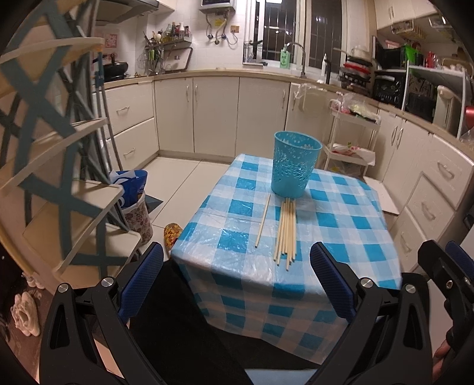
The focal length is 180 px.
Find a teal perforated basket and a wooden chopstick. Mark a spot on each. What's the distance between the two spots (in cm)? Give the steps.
Teal perforated basket: at (296, 151), depth ≈ 40.6 cm
Wooden chopstick: at (265, 209), depth ≈ 44.9 cm
Offset across the image ≈ 15.4 cm
Depth offset = 44.9 - 40.6 = 4.3 cm
Distance = √(offset across the image² + depth offset²) = √(15.4² + 4.3²) = 16.0 cm
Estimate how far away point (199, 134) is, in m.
1.471
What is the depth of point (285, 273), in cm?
29.8
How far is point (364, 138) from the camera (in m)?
1.165
